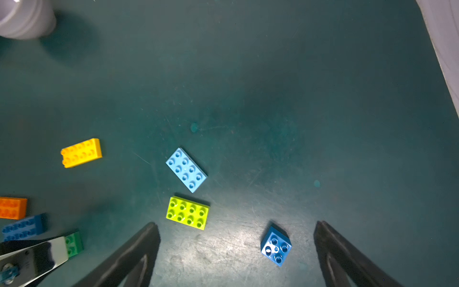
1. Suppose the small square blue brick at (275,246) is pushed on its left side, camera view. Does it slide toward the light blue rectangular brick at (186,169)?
no
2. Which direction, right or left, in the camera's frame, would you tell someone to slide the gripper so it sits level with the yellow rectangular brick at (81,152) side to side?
left
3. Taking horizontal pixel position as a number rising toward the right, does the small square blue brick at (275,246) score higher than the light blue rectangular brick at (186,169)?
yes
